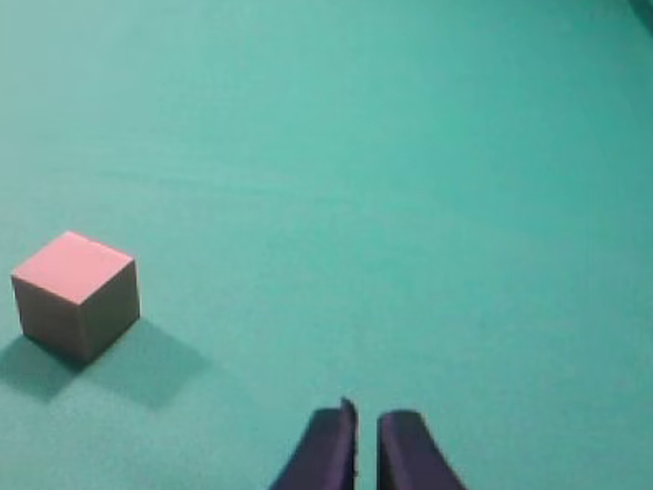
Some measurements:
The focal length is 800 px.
camera distance the spot at <76, 89> minus the spot at <180, 406>	0.168 meters
camera distance the spot at <275, 124> minus the spot at <237, 423>	0.159 meters
camera distance the spot at <189, 449> minus the spot at <318, 457>	0.179 meters
direct distance the spot at <76, 89>–the spot at <189, 449>	0.257 meters
the spot at <517, 160> depth (from camera)	0.435 meters
